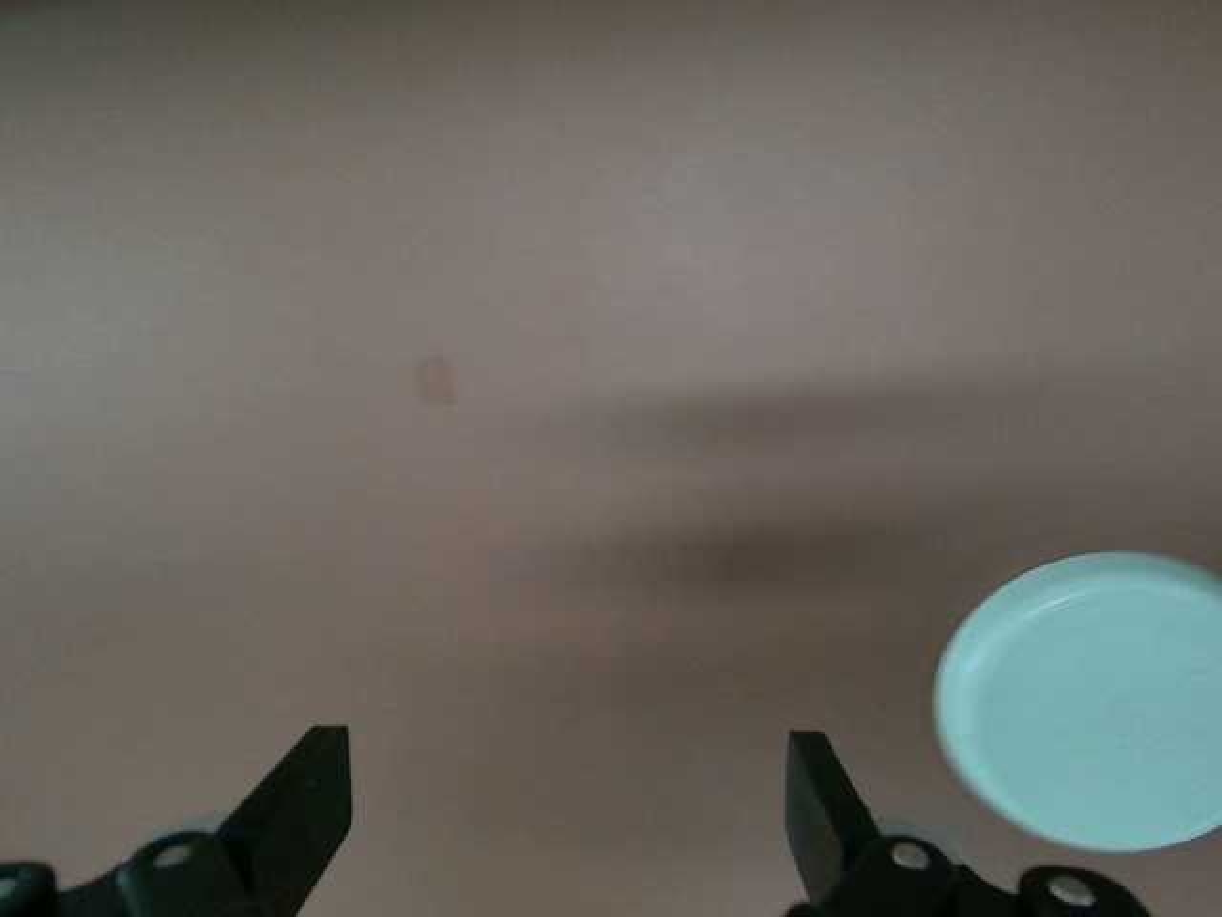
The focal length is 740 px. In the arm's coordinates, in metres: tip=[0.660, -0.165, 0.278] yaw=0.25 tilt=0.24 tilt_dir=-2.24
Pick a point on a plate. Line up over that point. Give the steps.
Plate: at (1079, 682)
Where the gripper would land: (690, 461)
Gap right in the picture: about 0.225 m
Gap up in the picture: about -0.125 m
Picture right, in the arm's axes = (cos(yaw), sin(yaw)) = (cos(0.25), sin(0.25)) = (0.969, 0.247)
Picture up, in the arm's axes = (-sin(yaw), cos(yaw)) = (-0.247, 0.969)
Move = gap right * picture right + gap up * picture up = 0.225 * (0.969, 0.247) + (-0.125) * (-0.247, 0.969) = (0.249, -0.066) m
Goal = tip + move = (0.660, -0.165) + (0.249, -0.066) = (0.909, -0.231) m
Distance to move = sqrt(0.249^2 + (-0.066)^2) = 0.258 m
Lined up already (within 0.02 m)? 0.258 >= 0.02, so no
